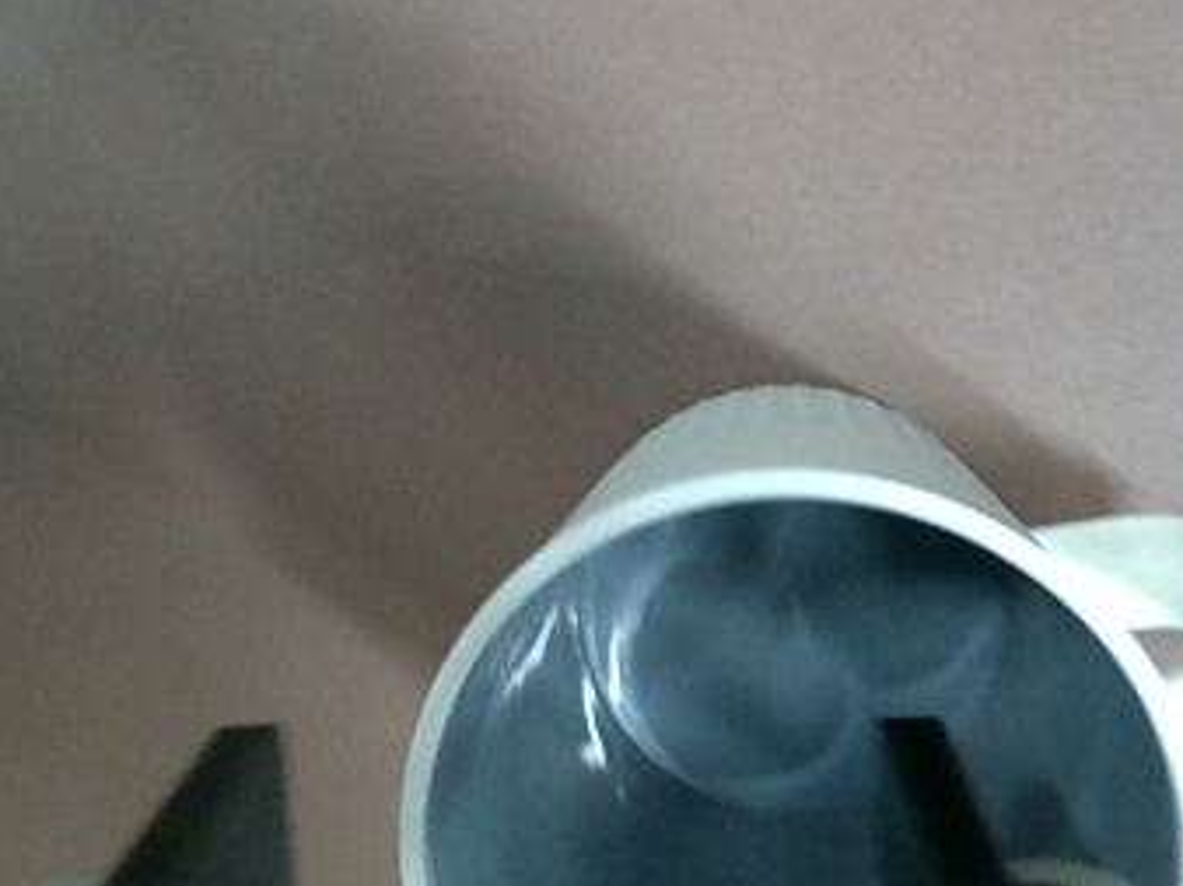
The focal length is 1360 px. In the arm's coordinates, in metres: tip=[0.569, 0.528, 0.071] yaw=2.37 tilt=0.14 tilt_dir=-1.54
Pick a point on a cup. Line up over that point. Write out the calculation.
Cup: at (645, 761)
Spot straight below the gripper: (634, 646)
Gap right in the image ~ 0.002 m
Gap up in the image ~ -0.016 m
Image right, in the arm's axes = (cos(yaw), sin(yaw)) = (cos(2.37), sin(2.37)) = (-0.717, 0.697)
Image up, in the arm's axes = (-sin(yaw), cos(yaw)) = (-0.697, -0.717)
Move = gap right * image right + gap up * image up = 0.002 * (-0.717, 0.697) + (-0.016) * (-0.697, -0.717) = (0.010, 0.013) m
Target = tip + move = (0.569, 0.528) + (0.010, 0.013) = (0.579, 0.541) m
Length of the move = sqrt(0.010**2 + 0.013**2) = 0.016 m
Already lined up (within 0.02 m)? 0.016 < 0.02, so yes
